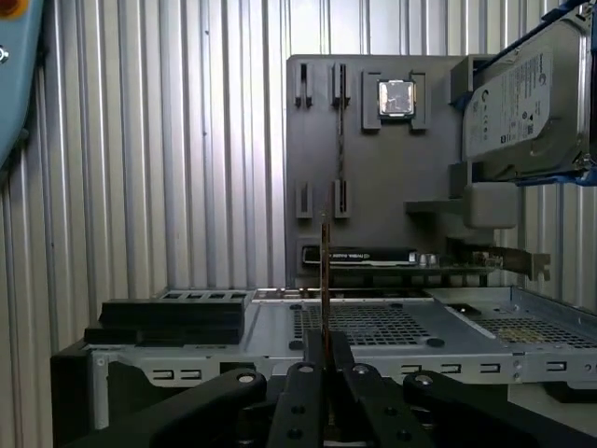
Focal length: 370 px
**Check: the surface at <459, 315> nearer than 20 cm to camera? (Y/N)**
N

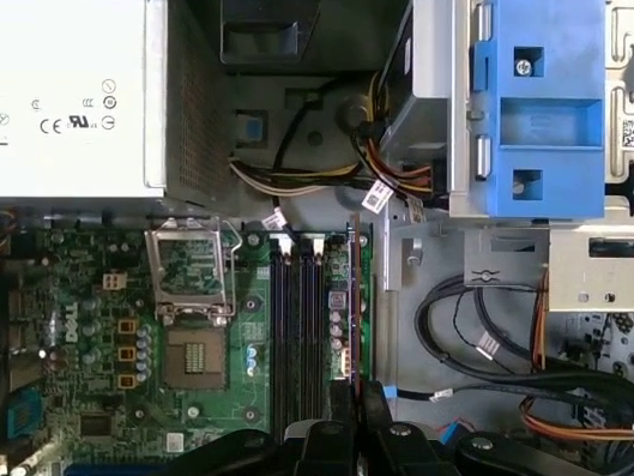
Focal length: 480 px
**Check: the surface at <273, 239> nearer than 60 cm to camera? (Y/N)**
Y

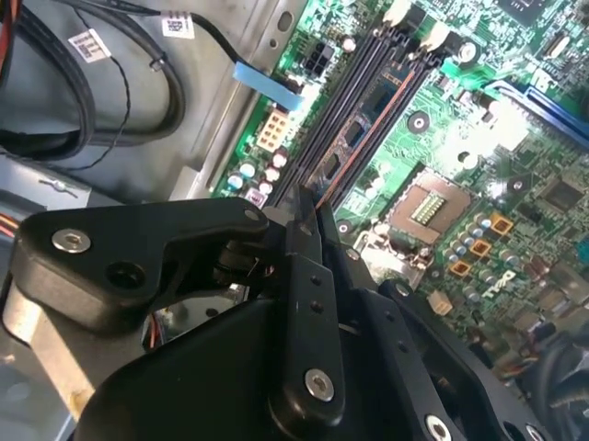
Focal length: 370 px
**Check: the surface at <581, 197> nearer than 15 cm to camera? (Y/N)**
N

